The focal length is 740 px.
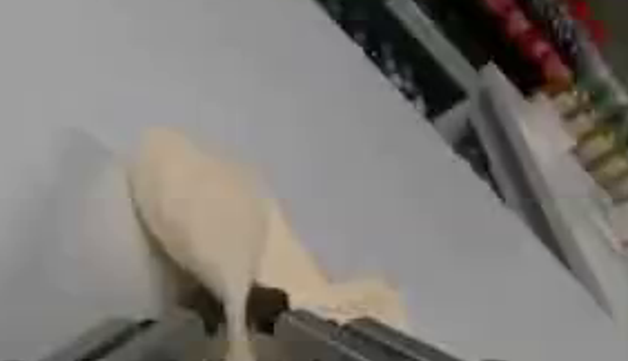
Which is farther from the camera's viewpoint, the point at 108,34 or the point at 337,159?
the point at 337,159

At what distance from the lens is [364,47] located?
156.8cm

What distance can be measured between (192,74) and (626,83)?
187.8 cm

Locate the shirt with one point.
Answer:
(205, 217)

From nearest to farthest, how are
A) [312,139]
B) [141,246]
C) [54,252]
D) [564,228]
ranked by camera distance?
[54,252]
[141,246]
[312,139]
[564,228]

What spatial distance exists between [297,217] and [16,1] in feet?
0.53

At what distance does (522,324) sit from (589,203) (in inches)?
30.38

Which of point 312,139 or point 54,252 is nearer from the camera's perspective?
point 54,252

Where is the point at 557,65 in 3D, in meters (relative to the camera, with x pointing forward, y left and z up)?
(1.552, -0.476, 0.233)

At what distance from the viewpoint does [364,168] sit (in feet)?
1.53

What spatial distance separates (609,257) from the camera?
1120 mm

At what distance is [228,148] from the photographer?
32.6cm

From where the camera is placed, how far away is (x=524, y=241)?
0.71m

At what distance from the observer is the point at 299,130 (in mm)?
410

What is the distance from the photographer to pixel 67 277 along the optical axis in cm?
20.3

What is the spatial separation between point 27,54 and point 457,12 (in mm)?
1318

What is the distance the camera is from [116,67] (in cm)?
28.3

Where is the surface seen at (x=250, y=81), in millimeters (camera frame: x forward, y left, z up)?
(391, 35, 53)
